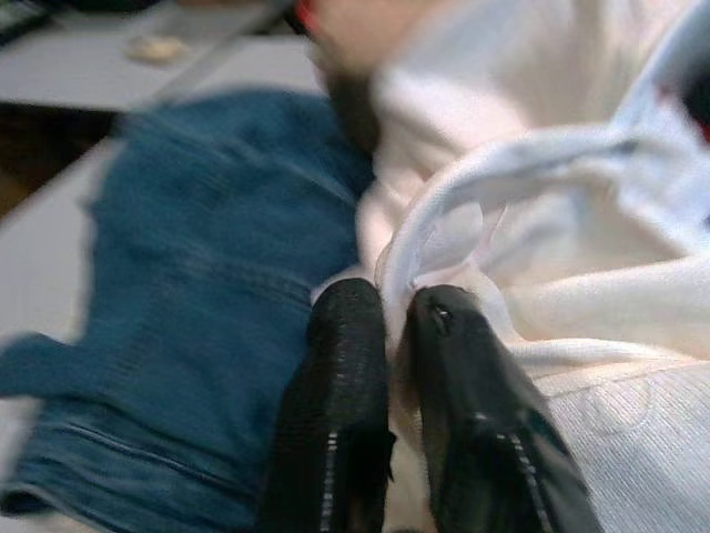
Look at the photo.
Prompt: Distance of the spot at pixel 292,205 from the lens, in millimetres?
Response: 225 millimetres

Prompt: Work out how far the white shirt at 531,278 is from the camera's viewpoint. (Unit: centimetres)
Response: 11.0 centimetres

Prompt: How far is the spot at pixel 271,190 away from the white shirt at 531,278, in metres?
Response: 0.157 metres

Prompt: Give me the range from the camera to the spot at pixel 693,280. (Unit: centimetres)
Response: 9.1 centimetres

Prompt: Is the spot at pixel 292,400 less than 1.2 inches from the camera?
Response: No

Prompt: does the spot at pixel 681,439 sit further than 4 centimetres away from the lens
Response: Yes

